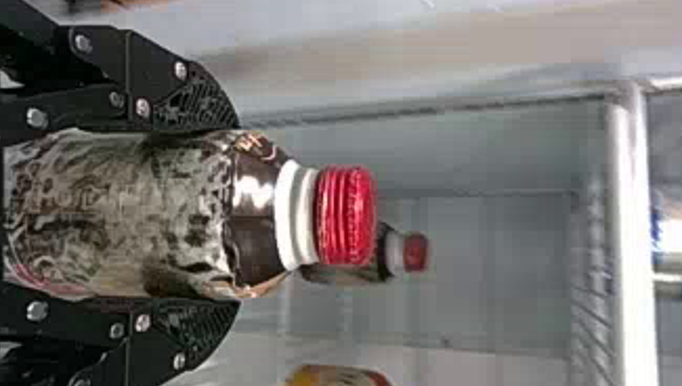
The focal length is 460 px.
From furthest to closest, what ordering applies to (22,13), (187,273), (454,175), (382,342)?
(382,342)
(454,175)
(187,273)
(22,13)

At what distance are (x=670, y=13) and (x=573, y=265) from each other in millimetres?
372

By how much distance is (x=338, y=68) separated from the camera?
252mm

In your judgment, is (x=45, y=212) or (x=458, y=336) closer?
(x=45, y=212)

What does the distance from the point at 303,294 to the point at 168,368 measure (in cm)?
44.5

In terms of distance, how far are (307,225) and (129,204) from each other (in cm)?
5.7

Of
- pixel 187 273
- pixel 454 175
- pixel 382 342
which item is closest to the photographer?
pixel 187 273

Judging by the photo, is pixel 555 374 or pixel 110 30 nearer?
pixel 110 30

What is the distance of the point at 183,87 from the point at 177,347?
81 mm

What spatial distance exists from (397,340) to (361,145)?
0.309 meters

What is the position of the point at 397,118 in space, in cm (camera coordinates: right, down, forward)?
(3.8, -5.0, 30.5)

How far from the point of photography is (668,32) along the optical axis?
0.189 metres

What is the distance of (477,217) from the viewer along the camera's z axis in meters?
0.562

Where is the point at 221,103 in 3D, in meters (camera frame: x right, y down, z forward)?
(-0.043, -0.032, 0.170)

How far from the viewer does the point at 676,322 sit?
0.456 meters

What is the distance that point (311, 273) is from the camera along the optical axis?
1.523 feet

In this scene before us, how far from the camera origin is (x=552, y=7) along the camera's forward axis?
0.597 feet

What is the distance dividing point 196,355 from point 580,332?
0.436 m

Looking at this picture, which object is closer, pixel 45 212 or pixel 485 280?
pixel 45 212

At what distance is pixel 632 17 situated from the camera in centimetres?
18.1

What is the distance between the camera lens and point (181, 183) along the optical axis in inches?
5.77

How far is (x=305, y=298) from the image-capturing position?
1.877 ft

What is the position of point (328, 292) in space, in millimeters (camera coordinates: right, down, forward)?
(-15, 130, 594)
